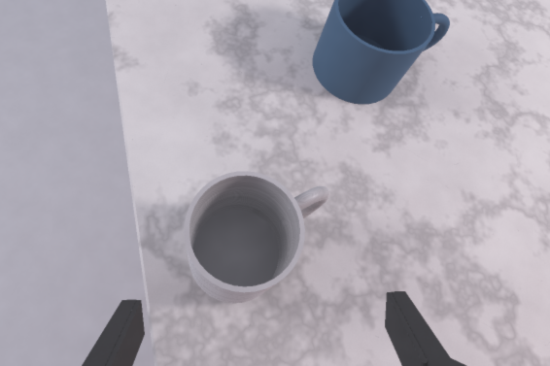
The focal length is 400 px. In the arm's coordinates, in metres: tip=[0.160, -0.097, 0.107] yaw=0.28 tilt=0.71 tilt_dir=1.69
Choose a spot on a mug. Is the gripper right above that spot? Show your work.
Mug: at (246, 234)
Where the gripper would land if it went straight down: (237, 323)
Gap right in the image ~ 0.007 m
Gap up in the image ~ 0.064 m
Image right, in the arm's axes = (cos(yaw), sin(yaw)) = (cos(0.28), sin(0.28)) = (0.961, 0.276)
Image up, in the arm's axes = (-sin(yaw), cos(yaw)) = (-0.276, 0.961)
Move = gap right * image right + gap up * image up = 0.007 * (0.961, 0.276) + 0.064 * (-0.276, 0.961) = (-0.011, 0.063) m
New position = tip + move = (0.160, -0.097) + (-0.011, 0.063) = (0.149, -0.034) m
Distance to move = sqrt((-0.011)**2 + 0.063**2) = 0.064 m
Lined up (within 0.02 m)? 0.064 >= 0.02, so no
